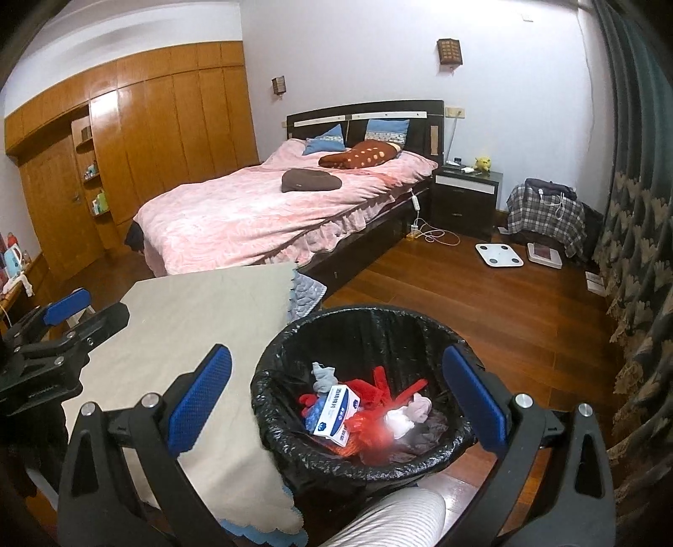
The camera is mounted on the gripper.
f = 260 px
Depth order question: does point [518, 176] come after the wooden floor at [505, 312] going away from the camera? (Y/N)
Y.
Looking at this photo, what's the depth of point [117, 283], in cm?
182.0 centimetres.
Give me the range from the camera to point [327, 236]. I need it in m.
1.223 metres.
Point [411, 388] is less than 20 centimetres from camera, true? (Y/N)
N.
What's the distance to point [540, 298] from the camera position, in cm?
110.7 centimetres.
